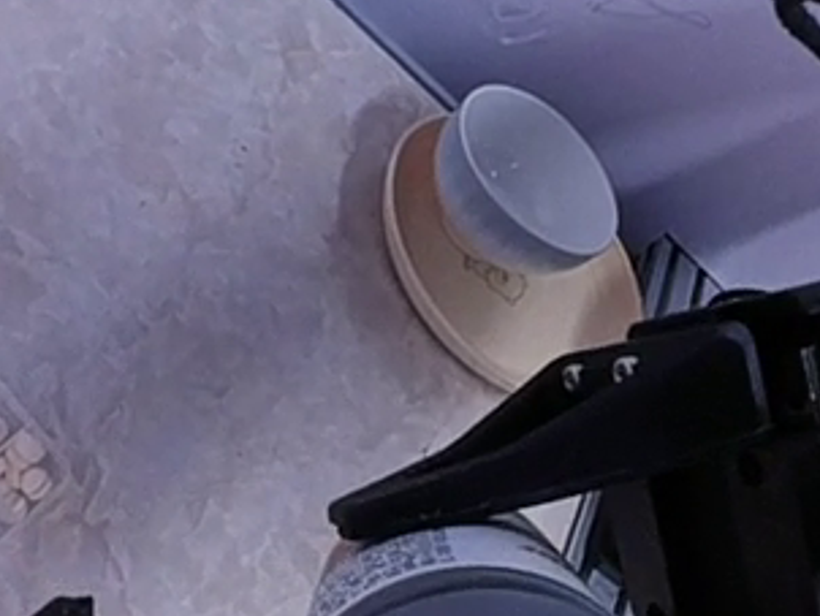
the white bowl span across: 10.8 cm
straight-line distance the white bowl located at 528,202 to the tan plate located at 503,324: 7.2 cm
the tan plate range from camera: 55.4 cm
